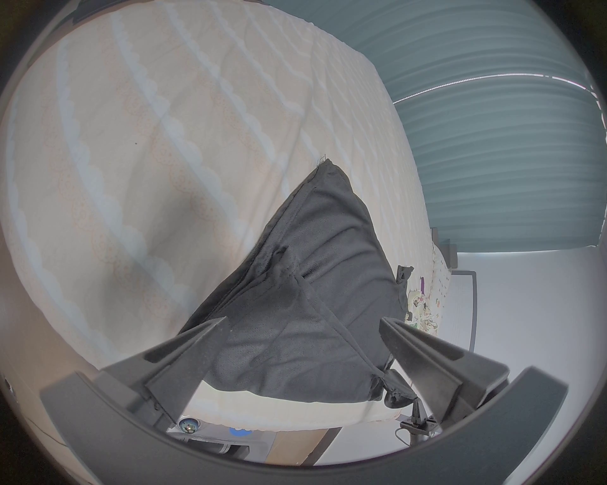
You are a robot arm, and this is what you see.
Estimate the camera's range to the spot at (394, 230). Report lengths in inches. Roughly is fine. 17
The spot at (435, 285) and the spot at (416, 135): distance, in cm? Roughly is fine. 122
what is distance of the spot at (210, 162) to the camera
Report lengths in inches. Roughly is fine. 5
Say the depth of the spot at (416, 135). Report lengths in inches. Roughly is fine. 41
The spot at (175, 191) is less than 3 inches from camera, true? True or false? false
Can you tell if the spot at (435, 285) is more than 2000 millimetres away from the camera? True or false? false
